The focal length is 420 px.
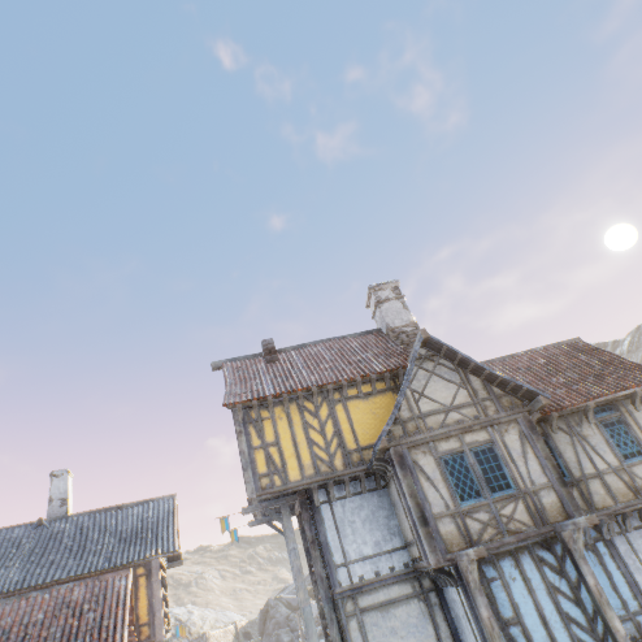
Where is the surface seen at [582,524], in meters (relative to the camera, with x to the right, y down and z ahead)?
(5.77, 4.59, 9.23)

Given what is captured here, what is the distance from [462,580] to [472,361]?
575 centimetres

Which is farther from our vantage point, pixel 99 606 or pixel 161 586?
pixel 161 586

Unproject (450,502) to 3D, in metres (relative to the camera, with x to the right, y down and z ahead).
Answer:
(3.35, 4.83, 10.73)

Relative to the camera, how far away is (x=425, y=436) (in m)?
11.7

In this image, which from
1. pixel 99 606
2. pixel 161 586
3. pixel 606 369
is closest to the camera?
pixel 99 606

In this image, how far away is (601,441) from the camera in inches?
504

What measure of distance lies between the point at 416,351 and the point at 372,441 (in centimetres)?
333

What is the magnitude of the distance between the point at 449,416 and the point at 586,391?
193 inches

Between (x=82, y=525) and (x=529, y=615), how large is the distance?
18433 mm

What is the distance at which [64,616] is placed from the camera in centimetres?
1208

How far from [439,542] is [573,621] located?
3.27m

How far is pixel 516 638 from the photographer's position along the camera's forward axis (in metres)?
9.26

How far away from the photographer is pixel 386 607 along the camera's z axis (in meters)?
11.2

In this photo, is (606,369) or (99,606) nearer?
(99,606)

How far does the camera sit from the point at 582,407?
1335 centimetres

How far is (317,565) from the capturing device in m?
11.8

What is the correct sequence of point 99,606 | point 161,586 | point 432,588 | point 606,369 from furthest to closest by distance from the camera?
point 161,586 > point 606,369 > point 99,606 > point 432,588

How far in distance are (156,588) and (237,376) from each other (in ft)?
32.4

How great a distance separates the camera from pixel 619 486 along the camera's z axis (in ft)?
39.6

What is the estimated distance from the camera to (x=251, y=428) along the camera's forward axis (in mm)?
13285

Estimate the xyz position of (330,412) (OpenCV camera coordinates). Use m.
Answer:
(0.30, 3.20, 13.78)
